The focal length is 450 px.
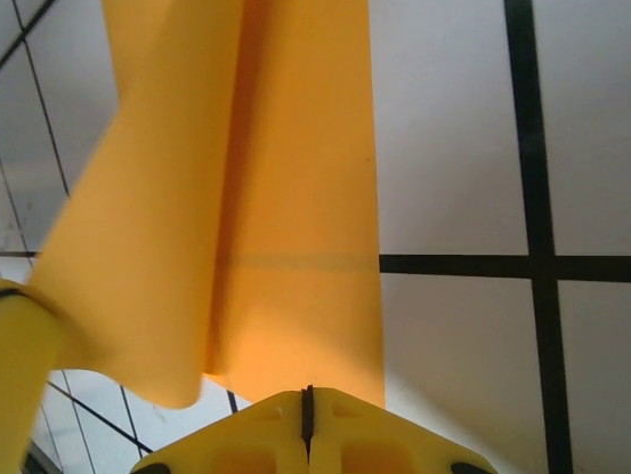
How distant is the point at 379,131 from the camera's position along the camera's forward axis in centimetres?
8.6

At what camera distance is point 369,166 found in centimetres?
9.0

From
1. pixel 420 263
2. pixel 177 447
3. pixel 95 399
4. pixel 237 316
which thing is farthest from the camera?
pixel 95 399

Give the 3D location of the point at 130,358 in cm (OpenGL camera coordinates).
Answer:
(-5.1, -3.3, -12.1)

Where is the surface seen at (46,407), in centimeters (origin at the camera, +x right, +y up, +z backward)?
(-22.4, -14.1, -35.9)

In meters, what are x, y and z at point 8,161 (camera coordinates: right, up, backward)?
(-0.179, 0.044, -0.255)

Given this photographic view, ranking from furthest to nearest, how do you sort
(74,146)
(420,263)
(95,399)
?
(95,399), (74,146), (420,263)

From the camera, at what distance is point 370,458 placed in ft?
0.233

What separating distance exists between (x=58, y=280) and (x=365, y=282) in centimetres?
7.2

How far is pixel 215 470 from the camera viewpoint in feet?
0.220

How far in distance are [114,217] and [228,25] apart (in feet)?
0.160

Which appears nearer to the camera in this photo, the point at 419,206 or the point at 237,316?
the point at 419,206

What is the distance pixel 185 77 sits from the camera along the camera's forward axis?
0.093 m

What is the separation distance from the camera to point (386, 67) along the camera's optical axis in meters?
0.082

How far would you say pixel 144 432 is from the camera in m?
0.214

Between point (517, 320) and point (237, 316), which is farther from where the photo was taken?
point (237, 316)

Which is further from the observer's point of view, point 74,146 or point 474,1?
point 74,146

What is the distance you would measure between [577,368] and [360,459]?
3.8cm

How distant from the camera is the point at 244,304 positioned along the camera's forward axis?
13.0 centimetres

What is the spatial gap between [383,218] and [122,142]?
2.24 inches

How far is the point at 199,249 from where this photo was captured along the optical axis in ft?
0.373

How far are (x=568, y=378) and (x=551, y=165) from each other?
35 mm

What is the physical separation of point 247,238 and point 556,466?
0.277 ft
